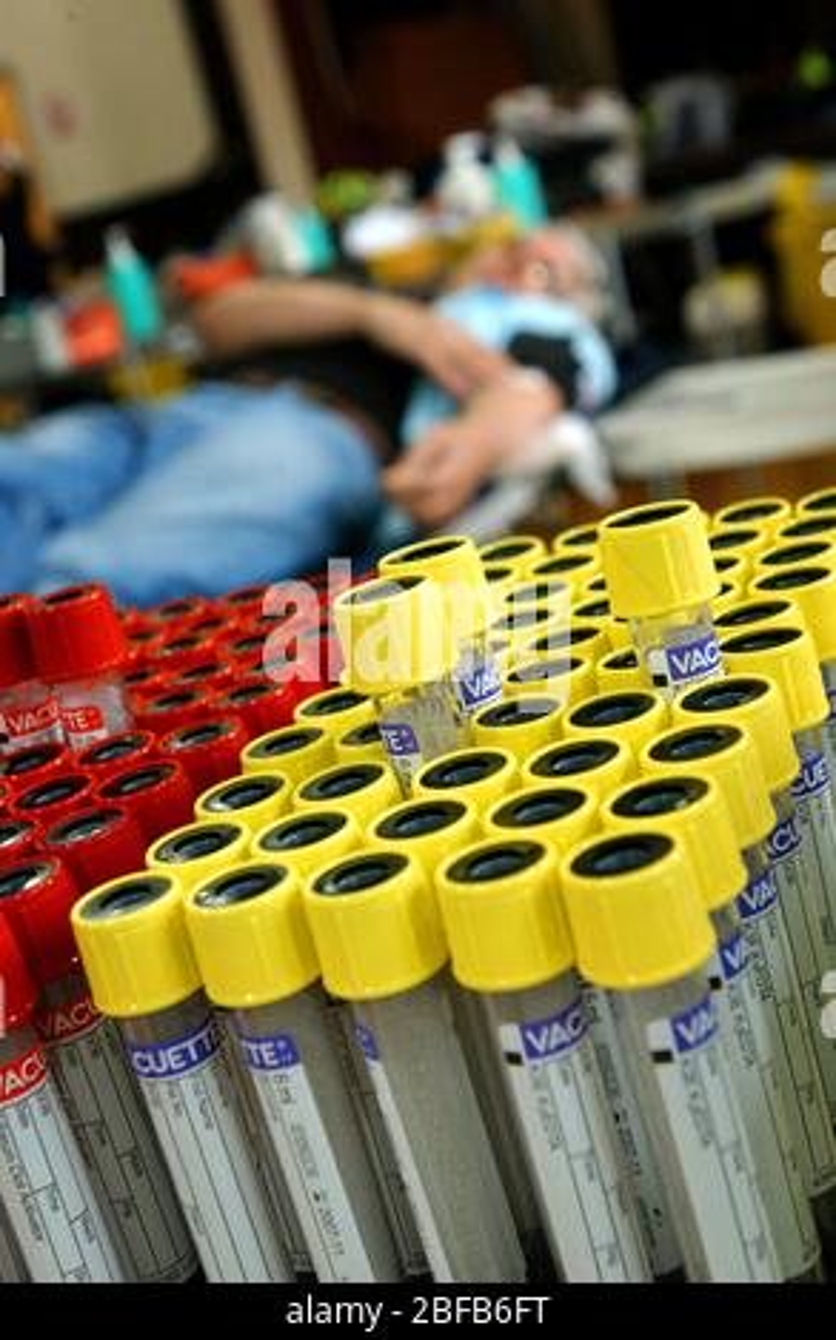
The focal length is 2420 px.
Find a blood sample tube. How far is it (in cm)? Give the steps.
Position in the image: (415, 1059)
Edges: (352, 859), (483, 1281)
Apparent span = √((483 − 352)² + (1281 − 859)²) = 442 px
Real span ≈ 5.7 cm
Depth = focal length × real span / apparent span = 2420 × 5.7 / 442 = 31.2 cm
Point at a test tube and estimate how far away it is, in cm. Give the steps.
Position in the image: (734, 996)
Edges: (671, 774), (808, 1281)
Apparent span = √((808 − 671)² + (1281 − 774)²) = 525 px
Real span ≈ 6.7 cm
Depth = focal length × real span / apparent span = 2420 × 6.7 / 525 = 30.9 cm
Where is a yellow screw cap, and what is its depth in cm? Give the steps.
Position in the image: (506, 916)
Edges: (495, 842), (517, 990)
Apparent span = √((517 − 495)² + (990 − 842)²) = 150 px
Real span ≈ 1.8 cm
Depth = focal length × real span / apparent span = 2420 × 1.8 / 150 = 29.0 cm
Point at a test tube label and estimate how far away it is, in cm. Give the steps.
Position in the image: (766, 1110)
Edges: (726, 939), (800, 1275)
Apparent span = √((800 − 726)² + (1275 − 939)²) = 344 px
Real span ≈ 4.5 cm
Depth = focal length × real span / apparent span = 2420 × 4.5 / 344 = 31.7 cm
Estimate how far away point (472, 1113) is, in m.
0.314
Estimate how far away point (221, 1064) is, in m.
0.329
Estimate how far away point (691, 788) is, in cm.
30.4
